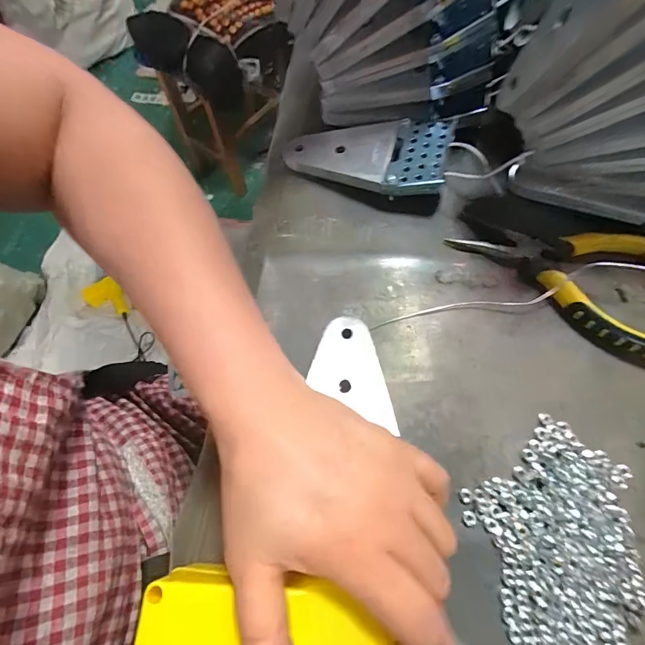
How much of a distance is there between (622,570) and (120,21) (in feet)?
6.862

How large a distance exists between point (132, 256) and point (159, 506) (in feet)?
0.602

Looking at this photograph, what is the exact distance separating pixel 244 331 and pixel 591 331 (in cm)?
22.3

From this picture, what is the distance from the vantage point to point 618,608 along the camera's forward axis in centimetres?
19.1

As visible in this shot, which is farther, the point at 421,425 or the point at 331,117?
the point at 331,117

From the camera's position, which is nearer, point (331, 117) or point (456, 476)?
point (456, 476)

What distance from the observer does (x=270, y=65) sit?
1.065m

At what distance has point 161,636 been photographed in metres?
0.156

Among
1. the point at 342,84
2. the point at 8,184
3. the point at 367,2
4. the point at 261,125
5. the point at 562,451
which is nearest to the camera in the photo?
the point at 8,184

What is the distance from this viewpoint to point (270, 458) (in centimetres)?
16.5

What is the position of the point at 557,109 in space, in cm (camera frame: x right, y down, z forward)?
(14.1, -12.8, 22.7)

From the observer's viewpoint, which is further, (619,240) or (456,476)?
(619,240)

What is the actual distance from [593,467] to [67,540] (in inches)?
11.47

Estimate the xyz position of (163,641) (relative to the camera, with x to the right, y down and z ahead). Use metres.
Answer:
(-0.065, 0.131, 0.155)

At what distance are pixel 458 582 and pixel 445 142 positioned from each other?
11.55 inches

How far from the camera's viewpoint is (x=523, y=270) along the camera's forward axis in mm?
266

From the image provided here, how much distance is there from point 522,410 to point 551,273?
97mm

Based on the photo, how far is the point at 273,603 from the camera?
0.146 metres

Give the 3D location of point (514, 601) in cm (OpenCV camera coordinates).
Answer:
(9.9, 14.4, 19.4)

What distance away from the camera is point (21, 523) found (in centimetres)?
16.4

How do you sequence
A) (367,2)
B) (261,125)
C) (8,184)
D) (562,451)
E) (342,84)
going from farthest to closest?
(261,125) > (342,84) > (367,2) > (562,451) > (8,184)

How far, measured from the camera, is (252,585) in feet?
0.484

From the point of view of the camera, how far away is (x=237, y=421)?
0.172 metres
